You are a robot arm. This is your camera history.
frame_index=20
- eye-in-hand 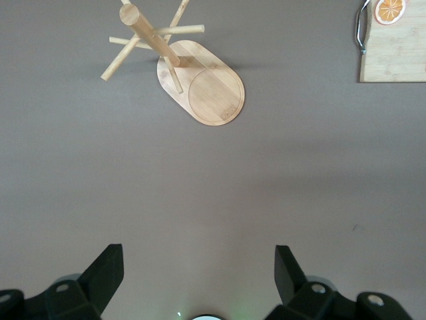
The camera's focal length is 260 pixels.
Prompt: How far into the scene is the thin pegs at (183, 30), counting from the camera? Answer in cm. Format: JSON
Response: {"estimate_cm": 35.5}

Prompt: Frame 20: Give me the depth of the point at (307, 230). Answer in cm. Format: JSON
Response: {"estimate_cm": 65.1}

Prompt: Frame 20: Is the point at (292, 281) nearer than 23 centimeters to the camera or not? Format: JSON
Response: {"estimate": true}

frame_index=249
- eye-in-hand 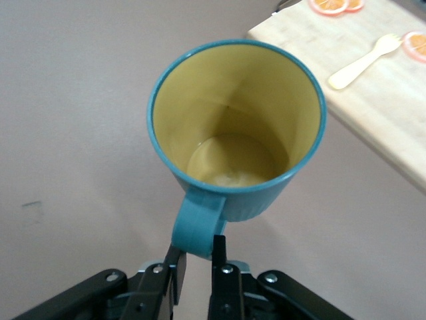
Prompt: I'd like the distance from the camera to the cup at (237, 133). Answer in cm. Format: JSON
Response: {"estimate_cm": 20.5}

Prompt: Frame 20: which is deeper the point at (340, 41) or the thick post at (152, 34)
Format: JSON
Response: {"estimate": "point at (340, 41)"}

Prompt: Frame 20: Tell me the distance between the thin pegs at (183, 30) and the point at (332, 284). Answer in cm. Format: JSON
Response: {"estimate_cm": 69.3}

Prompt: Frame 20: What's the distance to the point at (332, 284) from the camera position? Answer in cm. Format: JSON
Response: {"estimate_cm": 67.5}

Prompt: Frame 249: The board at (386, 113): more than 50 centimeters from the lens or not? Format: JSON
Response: {"estimate": false}

